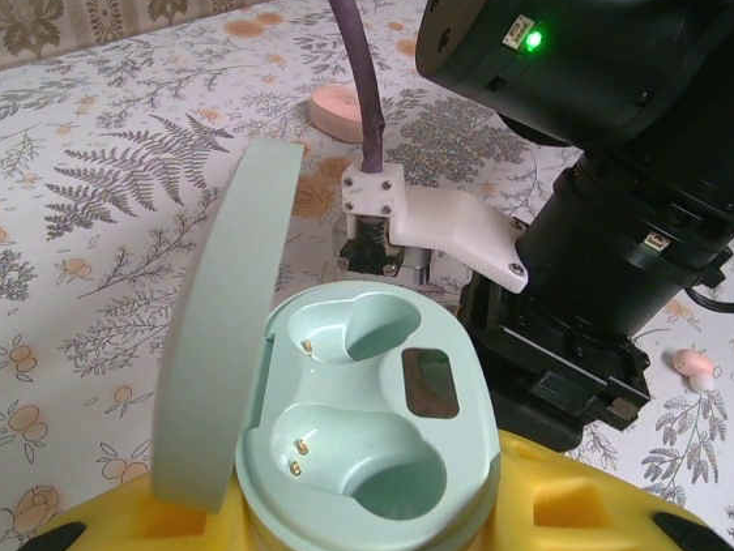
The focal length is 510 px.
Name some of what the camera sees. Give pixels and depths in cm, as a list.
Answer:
- pink rounded case [340,111]: 40.1 cm
- charging case [366,431]: 7.8 cm

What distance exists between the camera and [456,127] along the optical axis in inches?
18.12

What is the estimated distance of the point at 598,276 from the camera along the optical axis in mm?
175

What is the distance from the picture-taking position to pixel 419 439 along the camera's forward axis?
7.5cm

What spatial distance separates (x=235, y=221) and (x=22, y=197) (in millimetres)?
337

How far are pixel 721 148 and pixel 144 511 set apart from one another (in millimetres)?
166

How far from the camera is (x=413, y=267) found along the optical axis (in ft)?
0.649

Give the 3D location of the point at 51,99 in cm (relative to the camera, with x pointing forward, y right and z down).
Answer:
(39.5, -25.0, -13.9)

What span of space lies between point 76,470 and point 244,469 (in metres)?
0.197

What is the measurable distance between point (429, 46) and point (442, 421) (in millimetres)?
113

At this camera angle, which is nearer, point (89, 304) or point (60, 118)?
point (89, 304)

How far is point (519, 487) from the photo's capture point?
0.223 ft

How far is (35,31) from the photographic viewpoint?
448 millimetres

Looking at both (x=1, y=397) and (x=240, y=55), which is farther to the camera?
(x=240, y=55)

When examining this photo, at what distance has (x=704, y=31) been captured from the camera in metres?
0.128

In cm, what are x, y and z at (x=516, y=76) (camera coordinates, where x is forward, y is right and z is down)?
(13.0, 3.8, -5.1)

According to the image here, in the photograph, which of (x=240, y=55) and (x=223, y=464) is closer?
(x=223, y=464)

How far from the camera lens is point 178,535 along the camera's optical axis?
66mm
